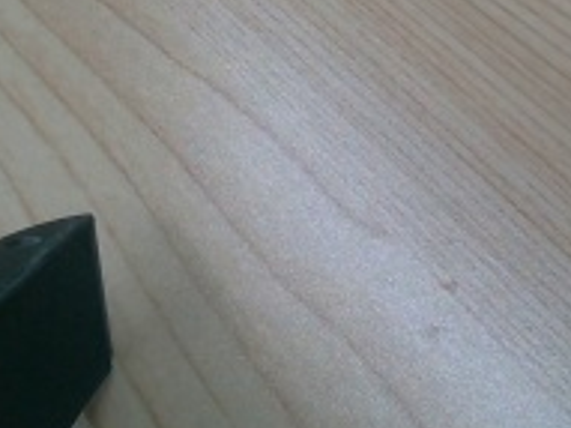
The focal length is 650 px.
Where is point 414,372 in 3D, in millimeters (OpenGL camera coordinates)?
(19, -23, -93)

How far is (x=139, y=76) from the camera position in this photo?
0.122 m

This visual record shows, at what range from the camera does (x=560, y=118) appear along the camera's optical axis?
0.357ft

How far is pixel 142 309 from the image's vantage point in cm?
10.3

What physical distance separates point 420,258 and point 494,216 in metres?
0.014

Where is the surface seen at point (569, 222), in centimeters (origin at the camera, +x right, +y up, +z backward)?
(4.6, -0.2, -10.0)

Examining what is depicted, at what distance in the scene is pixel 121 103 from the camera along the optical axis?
12.0cm

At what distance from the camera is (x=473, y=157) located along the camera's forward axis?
0.107m

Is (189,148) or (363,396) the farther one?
(189,148)

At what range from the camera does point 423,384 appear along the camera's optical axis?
9.2cm

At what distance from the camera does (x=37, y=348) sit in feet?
0.244

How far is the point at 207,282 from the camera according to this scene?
0.339 ft

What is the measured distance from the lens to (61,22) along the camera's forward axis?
130 mm

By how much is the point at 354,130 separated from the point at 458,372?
44mm

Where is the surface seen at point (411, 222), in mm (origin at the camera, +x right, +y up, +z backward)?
(20, -1, -104)

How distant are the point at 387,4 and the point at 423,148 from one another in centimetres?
3.3

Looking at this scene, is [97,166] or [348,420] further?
[97,166]

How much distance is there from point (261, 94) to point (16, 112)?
4.4 centimetres

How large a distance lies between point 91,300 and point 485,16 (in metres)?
0.087

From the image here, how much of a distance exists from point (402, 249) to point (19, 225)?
62 millimetres

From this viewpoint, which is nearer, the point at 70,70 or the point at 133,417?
the point at 133,417
